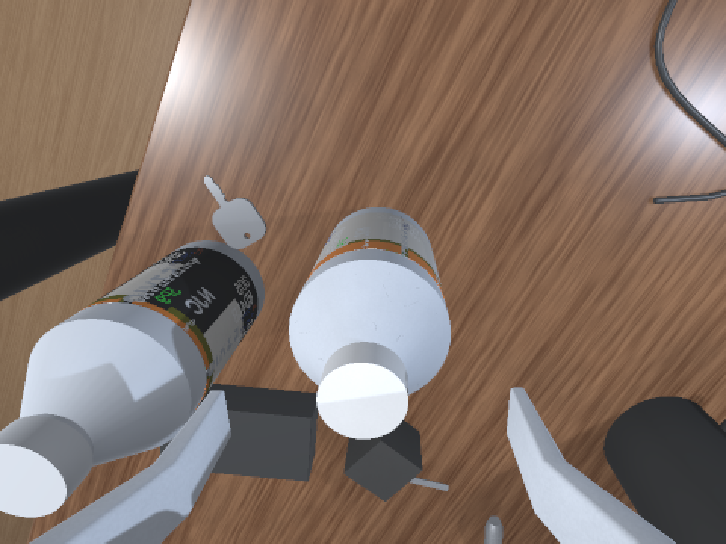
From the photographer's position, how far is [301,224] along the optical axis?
0.890ft

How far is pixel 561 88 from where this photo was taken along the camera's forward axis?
0.23 metres

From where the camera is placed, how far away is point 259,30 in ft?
0.77

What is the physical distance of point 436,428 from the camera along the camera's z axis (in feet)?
1.04

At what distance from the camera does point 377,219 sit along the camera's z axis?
0.760ft

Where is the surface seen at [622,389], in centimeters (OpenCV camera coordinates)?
(18.6, 8.4, 29.6)

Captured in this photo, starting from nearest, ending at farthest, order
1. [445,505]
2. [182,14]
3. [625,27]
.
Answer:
[625,27] < [445,505] < [182,14]

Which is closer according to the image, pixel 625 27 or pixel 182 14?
pixel 625 27

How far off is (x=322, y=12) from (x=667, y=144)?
0.21m

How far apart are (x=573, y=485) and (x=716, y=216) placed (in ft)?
0.81

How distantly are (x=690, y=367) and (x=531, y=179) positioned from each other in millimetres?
182

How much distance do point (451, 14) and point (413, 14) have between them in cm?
2.0

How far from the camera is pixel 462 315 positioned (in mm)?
285

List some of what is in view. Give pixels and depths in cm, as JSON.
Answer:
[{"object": "key", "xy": [236, 218], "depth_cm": 27.0}, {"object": "mug", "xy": [719, 476], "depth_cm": 23.1}, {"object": "plug", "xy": [493, 531], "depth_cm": 33.4}, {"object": "bottle", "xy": [371, 322], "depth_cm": 15.5}, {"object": "block", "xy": [384, 460], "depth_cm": 28.5}]

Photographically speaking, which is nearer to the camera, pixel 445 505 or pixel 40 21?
pixel 445 505

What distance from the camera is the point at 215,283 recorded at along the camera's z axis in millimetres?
236

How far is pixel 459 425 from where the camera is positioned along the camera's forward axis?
316 mm

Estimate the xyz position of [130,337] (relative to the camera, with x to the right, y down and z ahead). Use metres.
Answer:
(-0.089, 0.026, 0.176)
